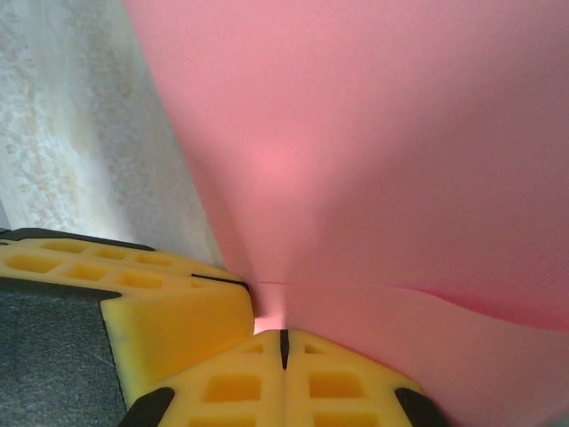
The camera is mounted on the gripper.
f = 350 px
Ranking point (86,408) and point (61,18) by distance from the camera, which comes out farther?
Point (61,18) lies farther out.
Give me the range from the camera to point (203,385).
Close to 66mm.
How much distance separates the camera from point (283,396)?
61mm or so.
More than 200mm between the camera and point (214,136)? Answer yes or no.
no
From the camera, how far is point (273,44)?
About 69mm.
Calculate the distance from point (161,24) to point (214,136).
The distance is about 34mm.
How far apart are point (203,385) and point (273,44) in real space, point to point?
It comes to 67mm.
